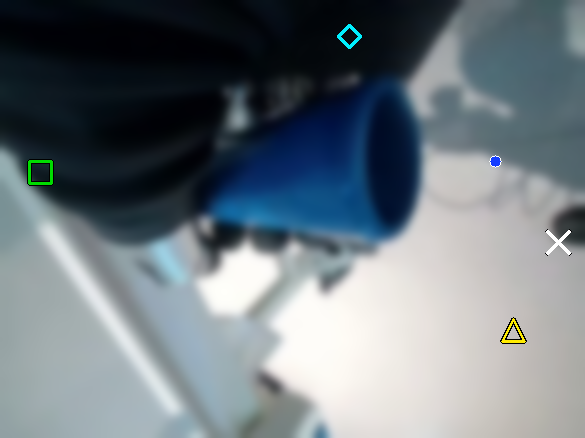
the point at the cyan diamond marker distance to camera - 7.1 centimeters
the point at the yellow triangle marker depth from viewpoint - 49.8 centimeters
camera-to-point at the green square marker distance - 5.9 centimeters
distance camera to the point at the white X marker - 40.5 centimeters
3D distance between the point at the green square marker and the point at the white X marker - 56.1 centimeters
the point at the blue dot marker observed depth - 40.3 centimeters
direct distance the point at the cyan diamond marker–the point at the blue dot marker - 43.9 centimeters
